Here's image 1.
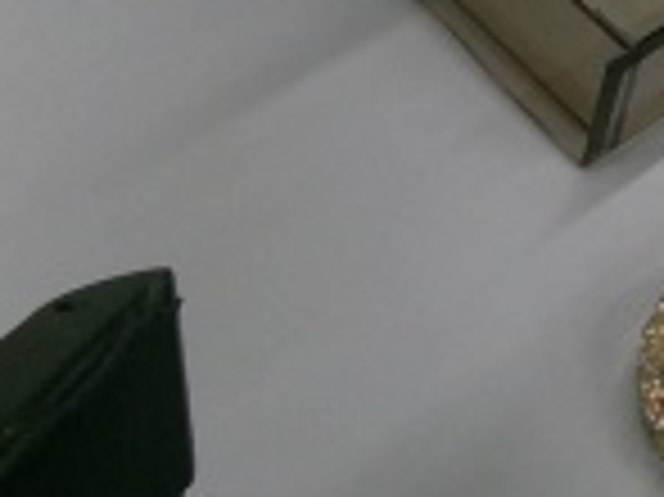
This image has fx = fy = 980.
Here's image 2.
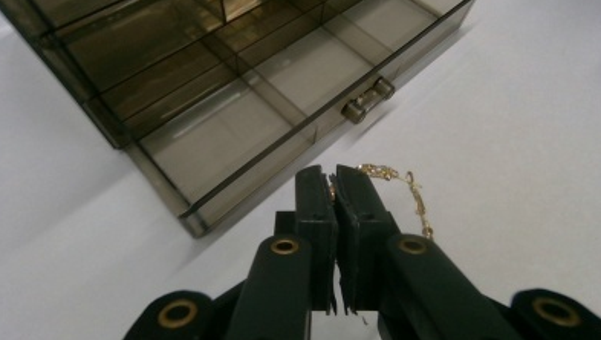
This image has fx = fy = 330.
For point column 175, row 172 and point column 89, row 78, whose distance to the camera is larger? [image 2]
point column 175, row 172
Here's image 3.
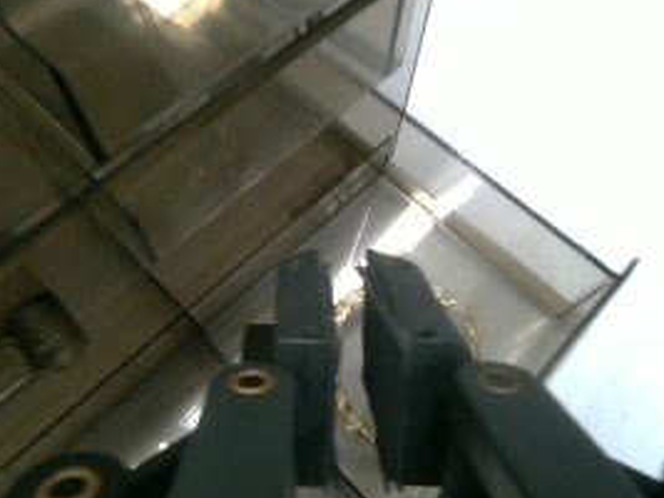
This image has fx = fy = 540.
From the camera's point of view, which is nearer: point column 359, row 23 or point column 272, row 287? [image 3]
point column 359, row 23
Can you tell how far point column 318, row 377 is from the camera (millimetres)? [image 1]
167
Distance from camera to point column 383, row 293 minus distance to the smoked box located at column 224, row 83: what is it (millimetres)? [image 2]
-123
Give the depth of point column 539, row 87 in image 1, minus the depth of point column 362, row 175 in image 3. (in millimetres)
28
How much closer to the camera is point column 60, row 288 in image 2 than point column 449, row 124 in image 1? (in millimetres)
48
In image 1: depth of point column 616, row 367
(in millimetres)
162
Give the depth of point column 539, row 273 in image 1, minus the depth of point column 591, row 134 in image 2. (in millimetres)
-27
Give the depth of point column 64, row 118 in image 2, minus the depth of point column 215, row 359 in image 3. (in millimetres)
51
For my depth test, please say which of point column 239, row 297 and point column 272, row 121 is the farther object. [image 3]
point column 239, row 297
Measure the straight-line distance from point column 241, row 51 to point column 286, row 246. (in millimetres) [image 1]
49
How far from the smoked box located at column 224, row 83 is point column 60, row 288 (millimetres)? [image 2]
133
